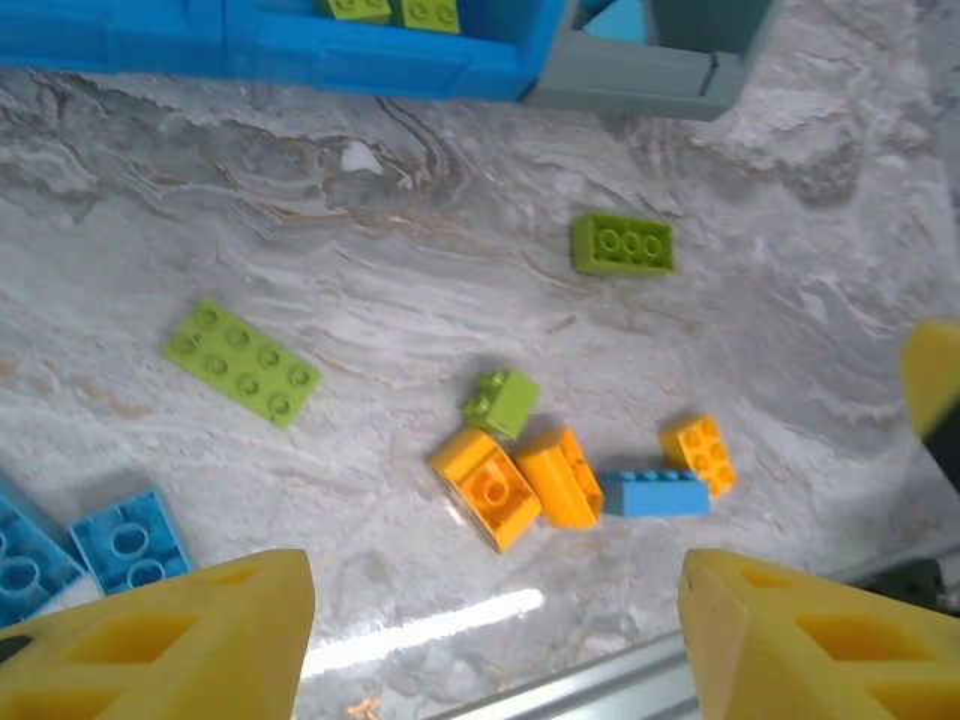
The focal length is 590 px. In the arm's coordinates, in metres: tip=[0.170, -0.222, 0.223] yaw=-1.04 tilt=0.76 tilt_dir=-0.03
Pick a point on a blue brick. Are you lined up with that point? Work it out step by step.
Blue brick: pixel (131, 548)
Going straight down, the gripper lands at: (295, 505)
Gap right in the picture ~ -0.065 m
Gap up in the picture ~ -0.014 m
Picture right, in the arm's axes = (cos(yaw), sin(yaw)) = (cos(-1.04), sin(-1.04)) = (0.506, -0.862)
Picture up, in the arm's axes = (-sin(yaw), cos(yaw)) = (0.862, 0.506)
Move = gap right * picture right + gap up * picture up = -0.065 * (0.506, -0.862) + (-0.014) * (0.862, 0.506) = (-0.045, 0.049) m
Goal = tip + move = (0.170, -0.222) + (-0.045, 0.049) = (0.125, -0.173) m
Length of the move = sqrt((-0.045)**2 + 0.049**2) = 0.067 m
Lined up (within 0.02 m)? 0.067 >= 0.02, so no
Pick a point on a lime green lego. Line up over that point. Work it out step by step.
Lime green lego: pixel (215, 345)
Going straight down, the gripper lands at: (295, 505)
Gap right in the picture ~ -0.040 m
Gap up in the picture ~ 0.072 m
Picture right, in the arm's axes = (cos(yaw), sin(yaw)) = (cos(-1.04), sin(-1.04)) = (0.506, -0.862)
Picture up, in the arm's axes = (-sin(yaw), cos(yaw)) = (0.862, 0.506)
Move = gap right * picture right + gap up * picture up = -0.040 * (0.506, -0.862) + 0.072 * (0.862, 0.506) = (0.042, 0.071) m
Goal = tip + move = (0.170, -0.222) + (0.042, 0.071) = (0.212, -0.151) m
Length of the move = sqrt(0.042**2 + 0.071**2) = 0.082 m
Lined up to begin with (within 0.02 m)? 0.082 >= 0.02, so no
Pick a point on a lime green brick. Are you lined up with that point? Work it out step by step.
Lime green brick: pixel (501, 404)
Going straight down, the gripper lands at: (295, 505)
Gap right in the picture ~ 0.093 m
Gap up in the picture ~ 0.050 m
Picture right, in the arm's axes = (cos(yaw), sin(yaw)) = (cos(-1.04), sin(-1.04)) = (0.506, -0.862)
Picture up, in the arm's axes = (-sin(yaw), cos(yaw)) = (0.862, 0.506)
Move = gap right * picture right + gap up * picture up = 0.093 * (0.506, -0.862) + 0.050 * (0.862, 0.506) = (0.090, -0.055) m
Goal = tip + move = (0.170, -0.222) + (0.090, -0.055) = (0.260, -0.277) m
Length of the move = sqrt(0.090**2 + (-0.055)**2) = 0.105 m
Lined up (within 0.02 m)? 0.105 >= 0.02, so no
